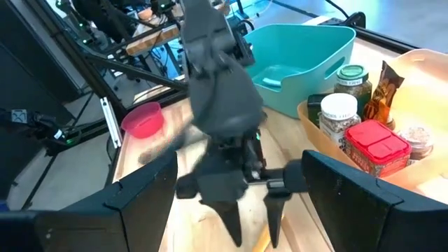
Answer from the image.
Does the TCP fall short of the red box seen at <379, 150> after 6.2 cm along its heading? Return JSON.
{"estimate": true}

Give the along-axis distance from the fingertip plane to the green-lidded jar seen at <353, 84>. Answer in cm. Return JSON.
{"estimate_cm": 24.8}

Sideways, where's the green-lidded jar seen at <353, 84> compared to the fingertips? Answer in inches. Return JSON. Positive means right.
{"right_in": 7.4}

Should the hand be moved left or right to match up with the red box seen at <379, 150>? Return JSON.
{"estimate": "right"}

